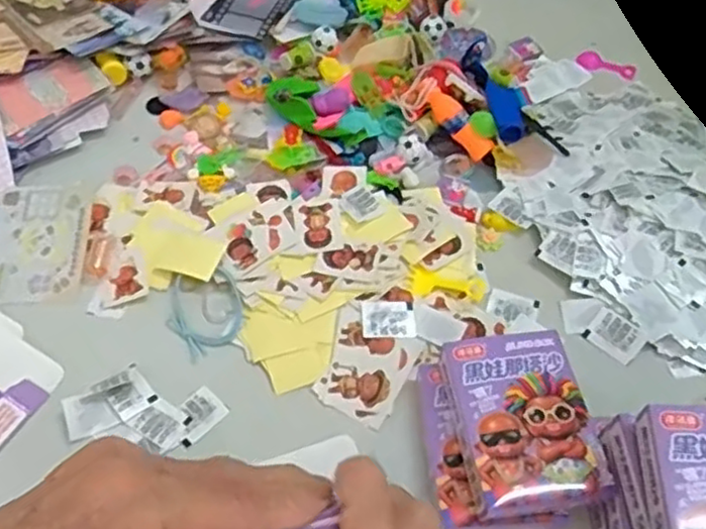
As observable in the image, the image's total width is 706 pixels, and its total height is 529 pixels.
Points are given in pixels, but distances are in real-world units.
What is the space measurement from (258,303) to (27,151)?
21.5cm

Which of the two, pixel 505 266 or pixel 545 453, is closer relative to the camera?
pixel 545 453

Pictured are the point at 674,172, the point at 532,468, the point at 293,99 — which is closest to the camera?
the point at 532,468

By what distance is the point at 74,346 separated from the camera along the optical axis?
42.6cm

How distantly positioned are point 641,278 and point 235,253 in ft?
0.846

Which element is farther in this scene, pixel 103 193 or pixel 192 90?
pixel 192 90

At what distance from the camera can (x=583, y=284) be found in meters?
0.444

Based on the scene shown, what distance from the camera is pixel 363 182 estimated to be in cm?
47.8

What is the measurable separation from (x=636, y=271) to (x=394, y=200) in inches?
6.44

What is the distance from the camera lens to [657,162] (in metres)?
0.476

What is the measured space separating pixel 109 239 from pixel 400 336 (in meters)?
0.206

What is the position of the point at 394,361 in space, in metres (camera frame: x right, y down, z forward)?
(0.025, 0.058, 0.415)

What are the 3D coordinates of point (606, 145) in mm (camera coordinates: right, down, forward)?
(180, -84, 492)

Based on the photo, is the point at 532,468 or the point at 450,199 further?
the point at 450,199

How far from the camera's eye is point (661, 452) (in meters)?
0.300

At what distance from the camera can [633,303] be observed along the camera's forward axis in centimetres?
42.8

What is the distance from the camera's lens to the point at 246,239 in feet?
1.499

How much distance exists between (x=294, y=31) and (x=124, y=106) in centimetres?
15.3

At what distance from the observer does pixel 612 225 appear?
45.1 cm

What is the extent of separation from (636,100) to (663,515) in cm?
36.8

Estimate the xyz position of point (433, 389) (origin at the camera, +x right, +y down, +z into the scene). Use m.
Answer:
(0.045, 0.070, 0.388)

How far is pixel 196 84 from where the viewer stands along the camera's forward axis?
0.557 m

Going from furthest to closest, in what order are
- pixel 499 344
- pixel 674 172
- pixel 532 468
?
pixel 674 172, pixel 499 344, pixel 532 468
